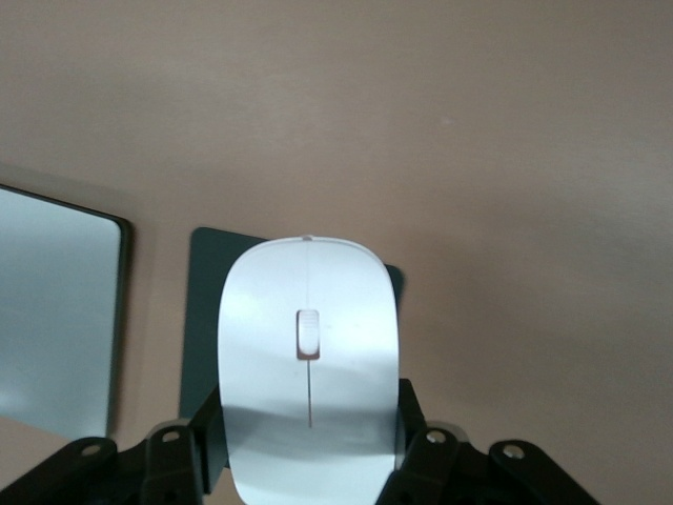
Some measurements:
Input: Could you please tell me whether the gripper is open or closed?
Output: The gripper is partly open, with its two black fingers apart.
Input: From the camera, how far is the spot at pixel (x=186, y=327)?
Output: 326 millimeters
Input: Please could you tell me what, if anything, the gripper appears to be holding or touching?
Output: The gripper appears to be holding a white computer mouse between its fingers.
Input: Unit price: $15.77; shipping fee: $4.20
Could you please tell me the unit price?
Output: $15.77
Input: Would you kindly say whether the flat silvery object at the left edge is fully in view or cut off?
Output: It is cut off by the left edge of the photo.
Input: Of the white mouse at (x=308, y=362) and the spot at pixel (x=620, y=107), which lies nearer to the camera?
Output: the white mouse at (x=308, y=362)
